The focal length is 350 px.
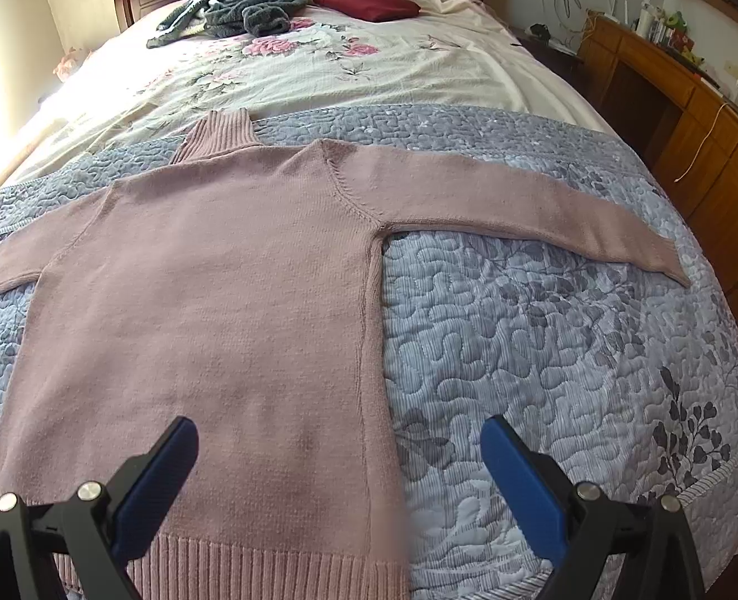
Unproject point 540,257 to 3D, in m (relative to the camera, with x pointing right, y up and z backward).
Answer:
(0.183, 0.048, -0.333)

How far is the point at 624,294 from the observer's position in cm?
31.0

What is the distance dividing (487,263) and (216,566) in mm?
358

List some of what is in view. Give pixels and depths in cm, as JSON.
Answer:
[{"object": "blue quilt", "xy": [562, 350], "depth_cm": 27.8}, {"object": "pink knit turtleneck sweater", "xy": [216, 306], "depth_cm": 30.3}]

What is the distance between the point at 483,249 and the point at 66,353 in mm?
456

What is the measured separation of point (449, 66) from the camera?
0.632m

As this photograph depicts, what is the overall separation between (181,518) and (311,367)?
0.164 metres

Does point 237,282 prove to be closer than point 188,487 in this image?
No

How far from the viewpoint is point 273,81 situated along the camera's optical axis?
1.953 ft

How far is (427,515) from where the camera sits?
0.691 feet

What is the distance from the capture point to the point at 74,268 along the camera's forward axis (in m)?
0.328

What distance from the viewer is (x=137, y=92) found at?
59.3cm

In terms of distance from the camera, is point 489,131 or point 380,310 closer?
point 380,310

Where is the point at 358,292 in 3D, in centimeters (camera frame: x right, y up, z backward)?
(-0.9, 0.7, -29.3)

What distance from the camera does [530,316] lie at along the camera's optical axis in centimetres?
29.3

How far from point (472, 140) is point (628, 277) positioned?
287 mm

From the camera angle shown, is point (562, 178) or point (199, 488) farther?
point (562, 178)

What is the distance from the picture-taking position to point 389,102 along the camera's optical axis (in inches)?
20.64
